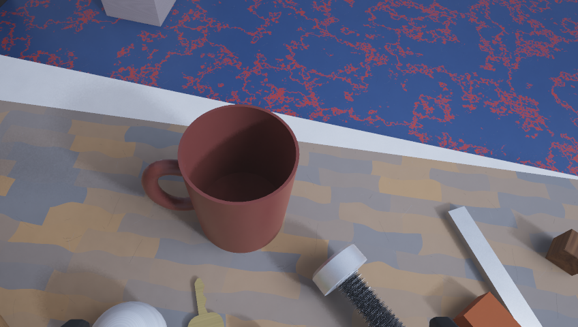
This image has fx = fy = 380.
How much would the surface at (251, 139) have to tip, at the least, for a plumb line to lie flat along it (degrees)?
2
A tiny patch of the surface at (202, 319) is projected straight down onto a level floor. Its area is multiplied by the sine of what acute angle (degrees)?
90
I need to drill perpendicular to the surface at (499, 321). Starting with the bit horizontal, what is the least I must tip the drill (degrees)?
90
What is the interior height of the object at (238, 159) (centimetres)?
7.9
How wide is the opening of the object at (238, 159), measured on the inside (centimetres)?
6.7
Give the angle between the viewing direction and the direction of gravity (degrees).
32
